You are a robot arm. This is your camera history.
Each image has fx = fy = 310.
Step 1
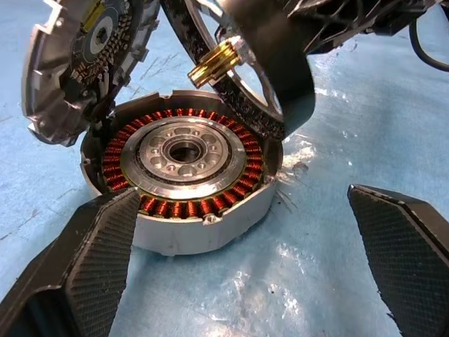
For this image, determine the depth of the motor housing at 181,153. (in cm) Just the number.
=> 16.1
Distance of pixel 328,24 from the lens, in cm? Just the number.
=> 10.0
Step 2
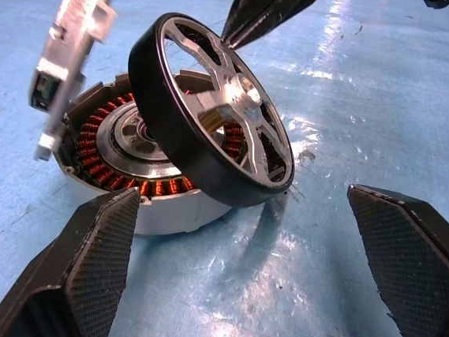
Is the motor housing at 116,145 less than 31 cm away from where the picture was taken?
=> Yes.
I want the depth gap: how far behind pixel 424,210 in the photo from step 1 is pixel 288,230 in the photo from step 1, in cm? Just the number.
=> 8.9
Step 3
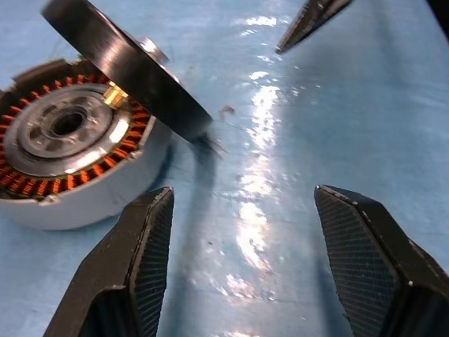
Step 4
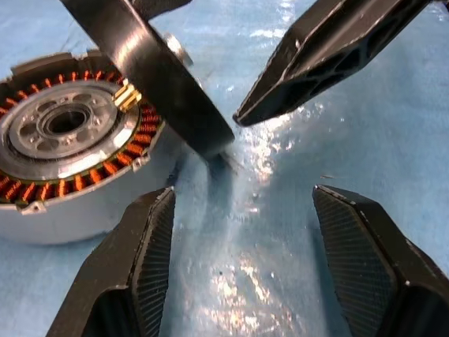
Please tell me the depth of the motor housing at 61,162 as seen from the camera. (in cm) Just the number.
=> 11.2
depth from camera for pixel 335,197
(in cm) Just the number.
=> 9.5
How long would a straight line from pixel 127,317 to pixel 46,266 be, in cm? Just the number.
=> 7.2
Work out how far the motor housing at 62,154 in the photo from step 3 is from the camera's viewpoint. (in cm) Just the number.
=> 13.2
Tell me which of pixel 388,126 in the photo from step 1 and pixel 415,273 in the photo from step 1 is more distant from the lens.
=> pixel 388,126 in the photo from step 1
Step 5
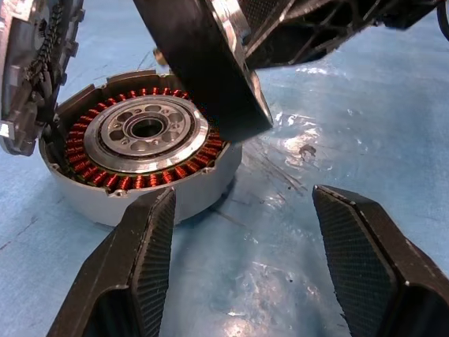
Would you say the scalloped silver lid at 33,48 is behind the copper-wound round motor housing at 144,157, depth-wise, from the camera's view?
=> No.
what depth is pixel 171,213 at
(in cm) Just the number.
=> 10.3
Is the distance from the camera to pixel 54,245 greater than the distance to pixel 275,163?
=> No.
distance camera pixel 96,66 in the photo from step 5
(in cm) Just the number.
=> 25.7
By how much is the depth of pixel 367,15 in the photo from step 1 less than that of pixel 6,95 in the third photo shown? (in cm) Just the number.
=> 5.8
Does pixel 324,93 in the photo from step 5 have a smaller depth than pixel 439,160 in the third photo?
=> No.
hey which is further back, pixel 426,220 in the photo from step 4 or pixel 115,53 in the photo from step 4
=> pixel 426,220 in the photo from step 4
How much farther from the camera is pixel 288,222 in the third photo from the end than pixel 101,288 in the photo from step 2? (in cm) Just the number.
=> 6.6
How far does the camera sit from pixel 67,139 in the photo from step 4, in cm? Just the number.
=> 11.9
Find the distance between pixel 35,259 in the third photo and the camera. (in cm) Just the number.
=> 13.5
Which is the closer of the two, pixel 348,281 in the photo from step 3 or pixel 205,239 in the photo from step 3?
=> pixel 348,281 in the photo from step 3
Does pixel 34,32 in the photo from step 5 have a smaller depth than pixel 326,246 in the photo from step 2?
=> Yes.
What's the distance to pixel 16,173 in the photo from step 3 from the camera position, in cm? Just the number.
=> 13.0
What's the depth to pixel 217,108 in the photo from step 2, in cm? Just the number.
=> 11.1
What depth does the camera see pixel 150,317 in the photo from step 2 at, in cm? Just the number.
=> 11.1
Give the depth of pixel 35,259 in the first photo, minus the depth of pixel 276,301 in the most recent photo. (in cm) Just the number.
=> -5.4
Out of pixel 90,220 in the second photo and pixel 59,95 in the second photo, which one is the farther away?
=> pixel 59,95 in the second photo
